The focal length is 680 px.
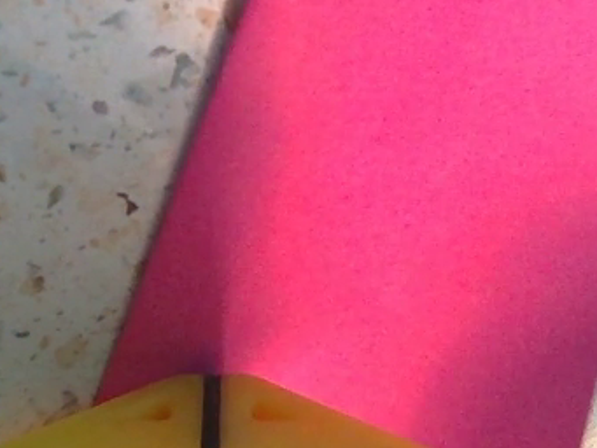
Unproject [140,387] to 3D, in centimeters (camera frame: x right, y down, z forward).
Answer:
(-2.0, 2.0, 8.5)

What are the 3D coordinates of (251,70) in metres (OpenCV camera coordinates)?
(-0.005, -0.016, 0.071)

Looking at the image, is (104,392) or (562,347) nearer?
(104,392)

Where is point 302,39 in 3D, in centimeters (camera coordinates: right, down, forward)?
(0.0, -2.0, 7.3)

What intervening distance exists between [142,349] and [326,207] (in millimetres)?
29

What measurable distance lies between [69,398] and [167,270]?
0.064ft

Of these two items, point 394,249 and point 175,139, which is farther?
point 394,249

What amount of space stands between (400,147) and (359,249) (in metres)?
0.015

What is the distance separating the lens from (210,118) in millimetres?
71

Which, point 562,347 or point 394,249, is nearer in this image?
point 394,249

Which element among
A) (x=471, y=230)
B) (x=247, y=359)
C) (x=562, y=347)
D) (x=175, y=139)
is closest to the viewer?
(x=175, y=139)

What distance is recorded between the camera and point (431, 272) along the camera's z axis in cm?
11.3

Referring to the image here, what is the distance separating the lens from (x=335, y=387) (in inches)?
4.39

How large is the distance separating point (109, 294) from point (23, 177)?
19 mm

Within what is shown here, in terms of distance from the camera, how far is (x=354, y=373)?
0.370 ft

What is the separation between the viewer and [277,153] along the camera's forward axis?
3.11 inches

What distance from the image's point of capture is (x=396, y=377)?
0.122 meters

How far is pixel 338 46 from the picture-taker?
76 mm

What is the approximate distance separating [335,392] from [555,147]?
54mm

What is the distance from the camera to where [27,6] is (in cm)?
5.3

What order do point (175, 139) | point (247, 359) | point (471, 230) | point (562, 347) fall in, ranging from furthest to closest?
point (562, 347), point (471, 230), point (247, 359), point (175, 139)

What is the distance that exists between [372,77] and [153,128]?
0.095ft

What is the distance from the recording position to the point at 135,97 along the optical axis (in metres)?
0.064
